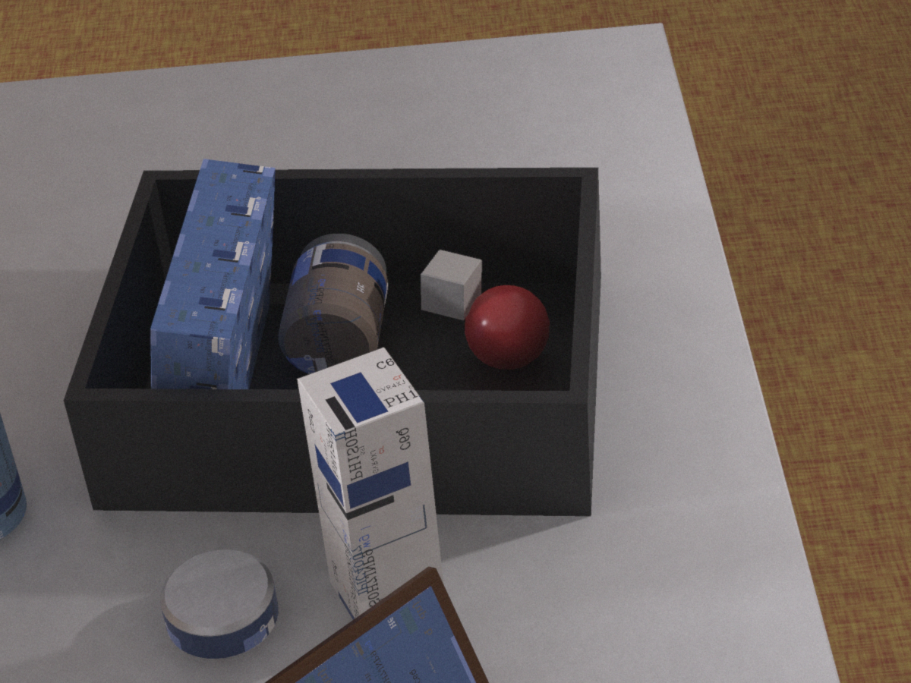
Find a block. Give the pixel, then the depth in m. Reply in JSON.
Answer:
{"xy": [451, 284], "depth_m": 1.602}

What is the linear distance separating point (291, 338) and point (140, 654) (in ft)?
1.026

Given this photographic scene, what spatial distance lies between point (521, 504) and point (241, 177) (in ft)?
1.206

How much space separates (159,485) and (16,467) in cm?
11.6

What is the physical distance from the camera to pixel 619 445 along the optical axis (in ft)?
5.162

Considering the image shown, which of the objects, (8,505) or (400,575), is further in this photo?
(8,505)

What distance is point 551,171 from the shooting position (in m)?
1.663

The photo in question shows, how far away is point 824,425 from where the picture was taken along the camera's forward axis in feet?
9.301

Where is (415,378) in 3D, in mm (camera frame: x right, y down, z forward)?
(-34, 31, 1648)

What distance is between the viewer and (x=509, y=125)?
193.2cm

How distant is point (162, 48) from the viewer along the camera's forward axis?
3.758 meters

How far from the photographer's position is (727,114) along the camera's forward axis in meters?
3.456

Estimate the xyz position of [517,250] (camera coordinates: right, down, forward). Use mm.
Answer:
(55, -80, 1712)

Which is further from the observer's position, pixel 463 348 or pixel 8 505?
pixel 463 348

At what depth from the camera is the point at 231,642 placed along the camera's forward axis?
1.415 metres

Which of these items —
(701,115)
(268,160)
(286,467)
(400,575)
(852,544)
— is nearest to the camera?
(400,575)

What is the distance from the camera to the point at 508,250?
5.621 ft

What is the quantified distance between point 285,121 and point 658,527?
678 millimetres
